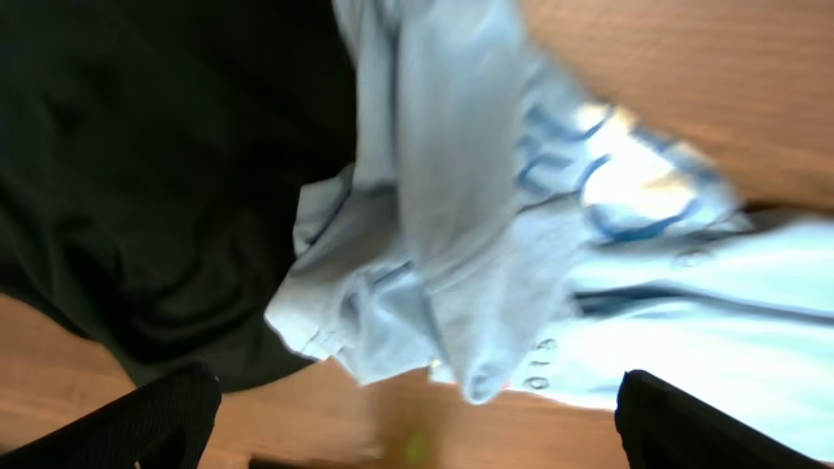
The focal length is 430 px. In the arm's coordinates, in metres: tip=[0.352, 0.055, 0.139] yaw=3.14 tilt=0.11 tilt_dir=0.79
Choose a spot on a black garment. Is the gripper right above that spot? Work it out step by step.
Black garment: at (177, 99)
Spot straight below the gripper: (437, 178)
Gap right in the image ≈ -0.125 m
Gap up in the image ≈ 0.030 m
Image right, in the arm's axes = (cos(yaw), sin(yaw)) = (cos(3.14), sin(3.14)) = (-1.000, 0.002)
Image up, in the arm's axes = (-sin(yaw), cos(yaw)) = (-0.002, -1.000)
Move = gap right * image right + gap up * image up = -0.125 * (-1.000, 0.002) + 0.030 * (-0.002, -1.000) = (0.125, -0.030) m
New position = tip + move = (0.352, 0.055) + (0.125, -0.030) = (0.477, 0.025) m
Distance to move = sqrt(0.125^2 + (-0.030)^2) = 0.129 m
Lined up (within 0.02 m)? 0.129 >= 0.02, so no
